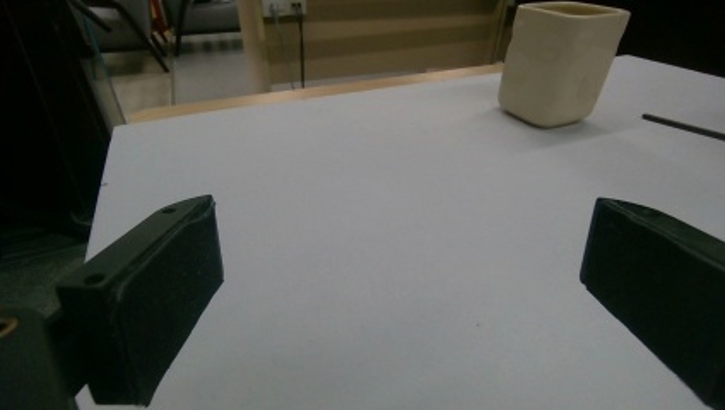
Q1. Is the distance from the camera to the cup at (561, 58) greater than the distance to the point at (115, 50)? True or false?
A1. false

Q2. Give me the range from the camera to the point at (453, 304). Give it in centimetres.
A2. ~20.1 centimetres

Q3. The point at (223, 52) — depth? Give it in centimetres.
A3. ~334.9 centimetres

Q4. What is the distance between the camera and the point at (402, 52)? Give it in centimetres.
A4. ~173.0 centimetres

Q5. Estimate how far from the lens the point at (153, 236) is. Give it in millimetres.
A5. ~71 millimetres

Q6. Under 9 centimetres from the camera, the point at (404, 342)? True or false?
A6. false

